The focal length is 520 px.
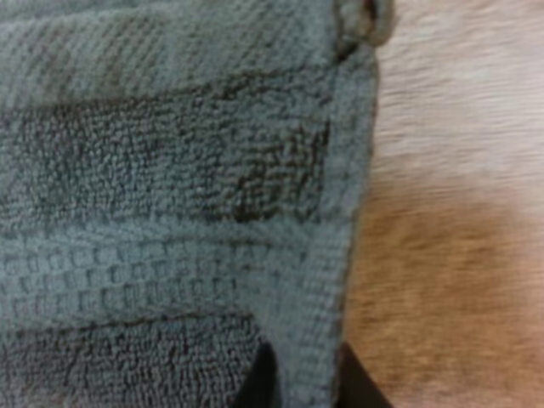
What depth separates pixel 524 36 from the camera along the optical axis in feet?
0.554

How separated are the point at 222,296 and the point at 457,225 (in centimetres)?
7.3

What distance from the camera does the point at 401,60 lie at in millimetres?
162

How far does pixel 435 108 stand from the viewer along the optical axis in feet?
0.556

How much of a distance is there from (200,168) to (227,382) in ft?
0.196

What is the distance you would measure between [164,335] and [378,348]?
0.066 m

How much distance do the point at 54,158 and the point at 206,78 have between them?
0.047 meters

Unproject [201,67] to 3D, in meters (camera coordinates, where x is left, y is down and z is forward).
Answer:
(0.020, -0.038, 0.136)

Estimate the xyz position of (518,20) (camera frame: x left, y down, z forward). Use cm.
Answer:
(-7.8, -6.2, 16.8)

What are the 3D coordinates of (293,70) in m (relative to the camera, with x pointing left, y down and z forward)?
(-0.004, -0.036, 0.132)

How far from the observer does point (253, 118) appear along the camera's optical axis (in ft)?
0.442

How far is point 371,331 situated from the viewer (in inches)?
6.39

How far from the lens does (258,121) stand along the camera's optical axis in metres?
0.134

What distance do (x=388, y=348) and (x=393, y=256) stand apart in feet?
0.099

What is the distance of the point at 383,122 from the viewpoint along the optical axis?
16.4cm

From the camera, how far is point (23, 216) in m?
0.146

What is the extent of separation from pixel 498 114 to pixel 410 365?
0.284 ft

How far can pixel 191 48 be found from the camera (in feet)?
0.448
